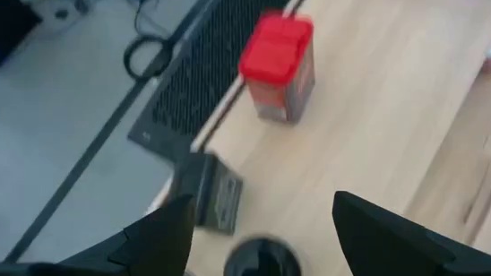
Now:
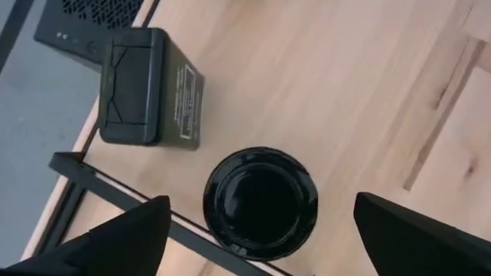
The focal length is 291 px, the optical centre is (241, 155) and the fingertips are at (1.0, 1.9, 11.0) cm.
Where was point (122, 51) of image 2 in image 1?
[185, 169]
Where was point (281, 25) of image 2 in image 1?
[305, 145]
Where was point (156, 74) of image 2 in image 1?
[205, 183]
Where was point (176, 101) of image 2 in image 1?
[218, 200]
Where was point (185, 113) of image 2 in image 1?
[223, 207]
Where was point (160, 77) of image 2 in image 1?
[208, 185]
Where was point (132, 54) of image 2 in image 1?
[191, 171]
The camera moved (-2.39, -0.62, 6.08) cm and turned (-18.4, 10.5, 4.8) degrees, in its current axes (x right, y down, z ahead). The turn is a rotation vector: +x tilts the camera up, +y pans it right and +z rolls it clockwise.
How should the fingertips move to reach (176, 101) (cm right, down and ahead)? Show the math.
Same point in image 1: (218, 200)
Lens distortion: small
With the camera's turn undone = (218, 200) rotated by (18.4, -10.5, -4.8) degrees = (162, 110)
Shift in x = 162 − 176 = -14 px
Pixels from centre = 162 − 241 = -79 px
Depth = (focal length × move right − pixels from centre × move ahead) ÷ shift = (291 × (-2.39) − (-79) × 6.08) ÷ (-14) = (-695.49 − (-480.32)) ÷ (-14) = -215.17 ÷ (-14) = 15.4 cm
Right of the camera = (x − centre x) × depth ÷ focal length = (176 − 241) × 15.4 ÷ 291 = -3.4 cm
Down from the camera = (y − centre y) × depth ÷ focal length = (101 − 155) × 15.4 ÷ 291 = -2.9 cm
Offset = (right, down, depth) − fingertips = (-3.4, -2.9, 15.4) − (1.0, 1.9, 11.0) = (-4.4, -4.8, 4.4) cm
Between the fingers? no
